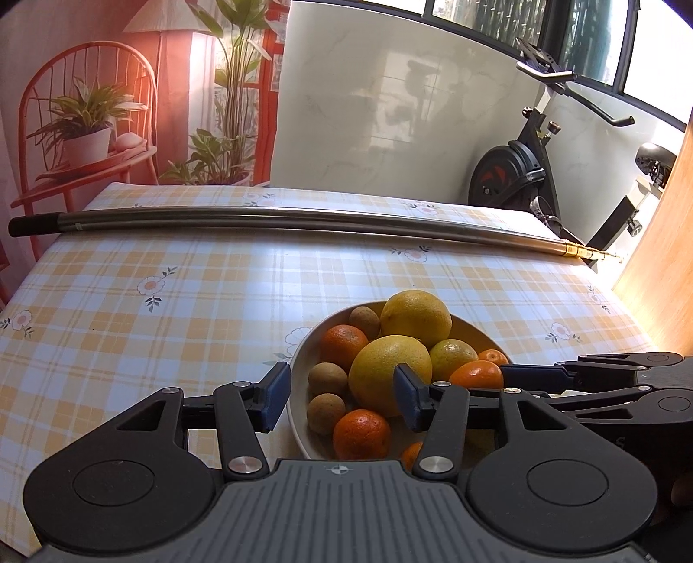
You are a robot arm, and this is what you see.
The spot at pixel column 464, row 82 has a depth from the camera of 123.0 centimeters.
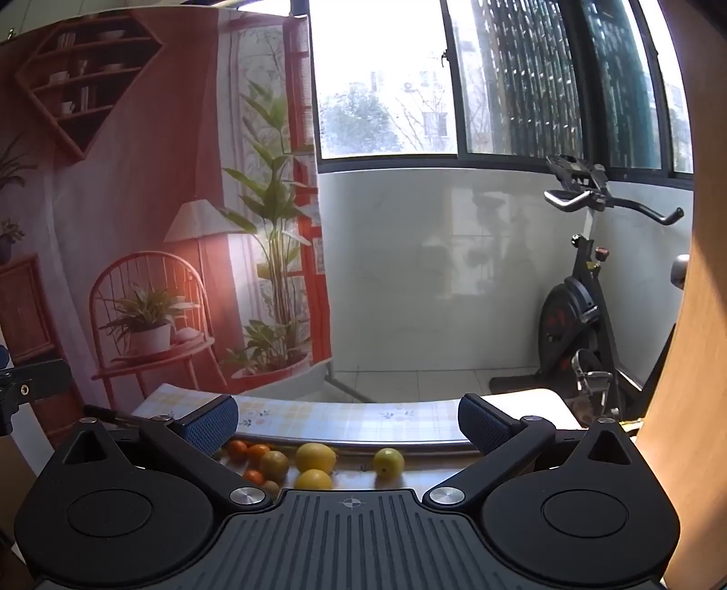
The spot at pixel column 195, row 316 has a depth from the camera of 107.7 centimeters.
